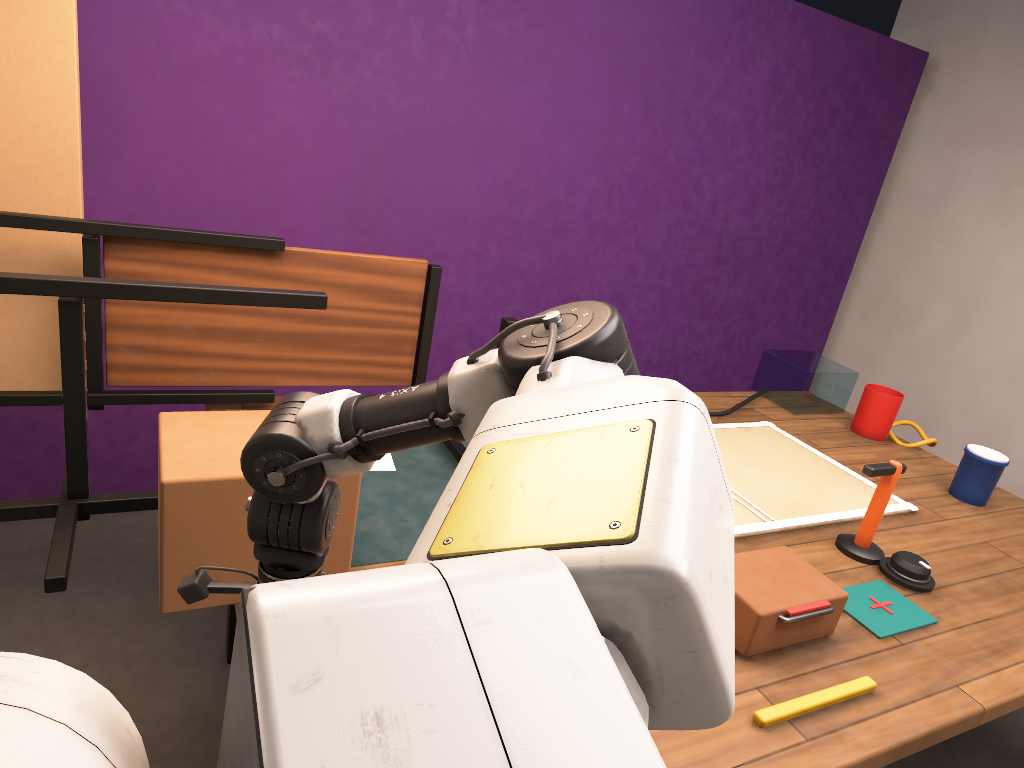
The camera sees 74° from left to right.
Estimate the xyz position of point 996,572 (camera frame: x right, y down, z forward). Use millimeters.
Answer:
(1102, 429, 1545)

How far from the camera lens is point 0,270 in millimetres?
1388

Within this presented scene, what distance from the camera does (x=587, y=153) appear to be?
2660 millimetres

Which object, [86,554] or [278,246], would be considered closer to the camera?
[278,246]

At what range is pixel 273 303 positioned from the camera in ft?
3.656

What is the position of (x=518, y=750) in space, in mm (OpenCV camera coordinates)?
(2, 103, 191)

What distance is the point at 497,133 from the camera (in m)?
2.470

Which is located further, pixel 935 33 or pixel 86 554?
pixel 935 33

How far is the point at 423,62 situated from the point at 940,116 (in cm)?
260.7

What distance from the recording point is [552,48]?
243.8cm

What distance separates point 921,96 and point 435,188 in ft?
8.542

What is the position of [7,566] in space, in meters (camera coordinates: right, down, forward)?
(-1.524, 0.551, 2.053)

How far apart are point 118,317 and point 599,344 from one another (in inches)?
51.55

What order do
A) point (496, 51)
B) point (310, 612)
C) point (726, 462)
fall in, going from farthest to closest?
point (496, 51) → point (726, 462) → point (310, 612)

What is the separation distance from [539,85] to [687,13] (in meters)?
0.685

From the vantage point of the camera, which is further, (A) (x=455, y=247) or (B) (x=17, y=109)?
(A) (x=455, y=247)

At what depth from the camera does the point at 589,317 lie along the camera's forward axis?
0.524m

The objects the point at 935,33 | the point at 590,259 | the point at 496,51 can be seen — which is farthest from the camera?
the point at 935,33

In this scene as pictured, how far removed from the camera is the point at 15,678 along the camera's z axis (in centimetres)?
20.0

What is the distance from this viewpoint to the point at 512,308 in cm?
278.4

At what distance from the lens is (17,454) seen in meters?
2.186

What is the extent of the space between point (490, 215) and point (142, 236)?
1.416 metres

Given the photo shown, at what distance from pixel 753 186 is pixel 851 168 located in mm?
622
